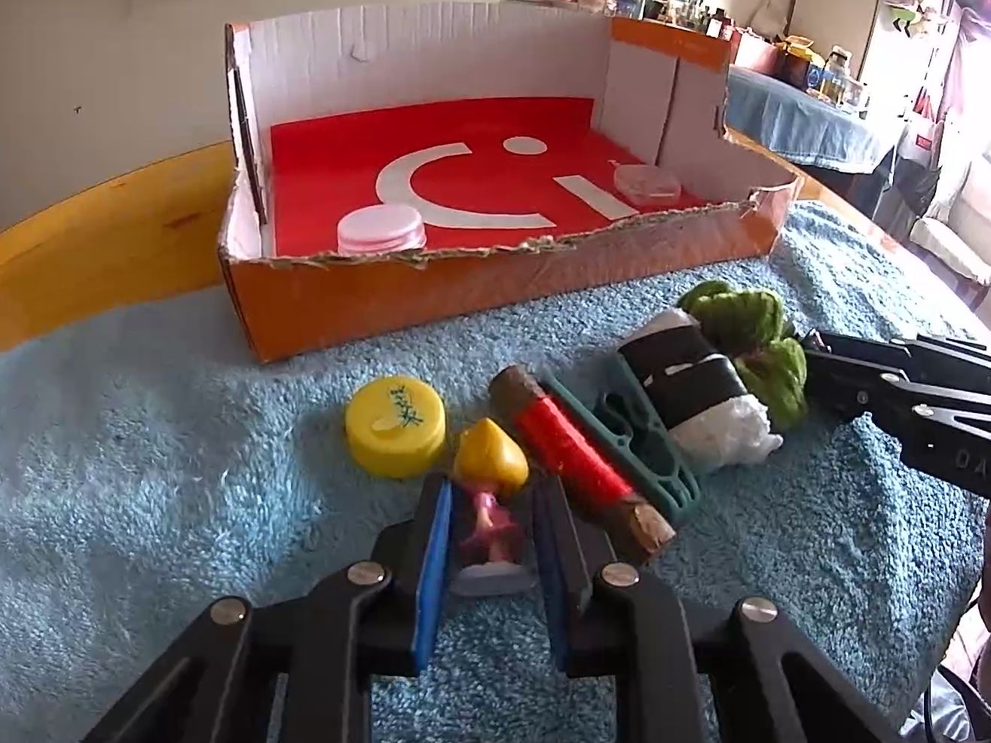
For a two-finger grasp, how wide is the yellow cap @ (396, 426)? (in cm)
I'd estimate 3 cm.
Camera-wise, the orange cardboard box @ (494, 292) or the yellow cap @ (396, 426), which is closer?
The yellow cap is in front.
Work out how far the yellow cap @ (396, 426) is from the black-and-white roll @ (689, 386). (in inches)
About 4 in.
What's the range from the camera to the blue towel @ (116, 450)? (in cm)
I'd say 12 cm.
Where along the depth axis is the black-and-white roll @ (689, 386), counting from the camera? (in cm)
About 14 cm from the camera.
